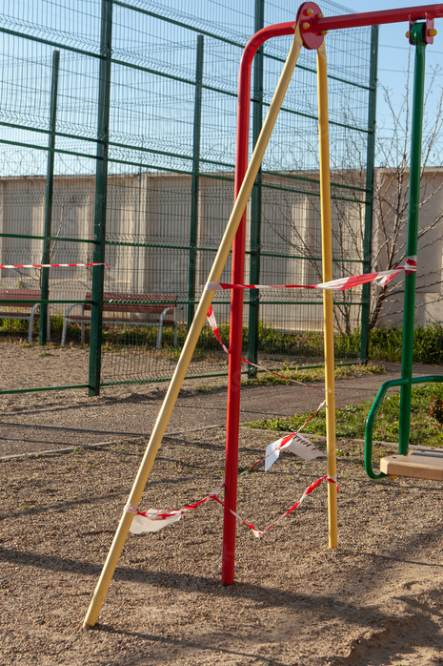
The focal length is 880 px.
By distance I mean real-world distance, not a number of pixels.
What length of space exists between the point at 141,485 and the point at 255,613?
63 cm

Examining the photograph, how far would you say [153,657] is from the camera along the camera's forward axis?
280 cm

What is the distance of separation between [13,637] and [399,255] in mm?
10688

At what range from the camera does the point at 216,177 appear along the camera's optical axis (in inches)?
365

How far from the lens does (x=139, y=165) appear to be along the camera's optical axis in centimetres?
795

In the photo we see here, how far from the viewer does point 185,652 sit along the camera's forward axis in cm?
286

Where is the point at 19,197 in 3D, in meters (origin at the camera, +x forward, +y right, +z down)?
(14.69, -3.36, -2.25)

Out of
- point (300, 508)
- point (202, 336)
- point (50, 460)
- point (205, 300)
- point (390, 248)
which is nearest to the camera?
point (205, 300)

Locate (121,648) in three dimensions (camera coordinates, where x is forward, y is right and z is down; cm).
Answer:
(287, -32, 100)

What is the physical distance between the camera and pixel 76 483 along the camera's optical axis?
16.5 feet

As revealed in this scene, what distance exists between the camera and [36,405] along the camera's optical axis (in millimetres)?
7562

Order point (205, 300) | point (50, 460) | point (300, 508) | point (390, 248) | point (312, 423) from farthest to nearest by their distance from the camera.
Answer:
point (390, 248) > point (312, 423) > point (50, 460) > point (300, 508) > point (205, 300)

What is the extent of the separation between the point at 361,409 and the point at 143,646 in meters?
4.60

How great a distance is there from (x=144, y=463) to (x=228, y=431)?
1.96ft

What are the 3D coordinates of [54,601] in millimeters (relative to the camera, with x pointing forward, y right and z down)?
(3269, -603, 969)

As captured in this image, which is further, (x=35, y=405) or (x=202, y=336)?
(x=202, y=336)

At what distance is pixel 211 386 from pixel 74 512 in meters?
4.59

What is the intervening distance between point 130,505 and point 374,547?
4.55 feet

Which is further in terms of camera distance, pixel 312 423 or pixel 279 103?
pixel 312 423

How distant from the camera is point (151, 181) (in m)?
12.1

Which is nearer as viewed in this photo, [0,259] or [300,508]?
[300,508]

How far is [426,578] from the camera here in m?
3.60

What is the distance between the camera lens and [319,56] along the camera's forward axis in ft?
12.3
